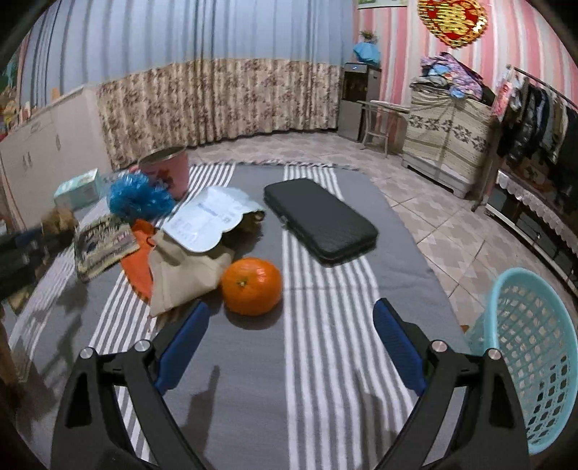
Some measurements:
Q: Quick one: the spot at pixel (160, 84) or the paper slip at (207, 218), which is farther out from the camera?
(A) the paper slip at (207, 218)
(B) the spot at pixel (160, 84)
A: (B) the spot at pixel (160, 84)
Q: please estimate depth for the black case at (320, 221)
(A) 10.2 centimeters
(B) 24.6 centimeters
(C) 15.9 centimeters
A: (B) 24.6 centimeters
Q: Give me the depth of the orange at (252, 286).
(A) 15.4 centimeters
(B) 30.5 centimeters
A: (A) 15.4 centimeters
Q: How far is the black case at (320, 221) to the paper slip at (207, 218)?
(A) 17.4 centimeters
(B) 12.0 centimeters
(C) 25.2 centimeters
A: (B) 12.0 centimeters
Q: Work out how far the printed packet at (103, 244) is from the camera's viewpoint.
(A) 9.6 centimeters
(B) 4.5 centimeters
(C) 43.7 centimeters
(D) 20.5 centimeters
A: (D) 20.5 centimeters
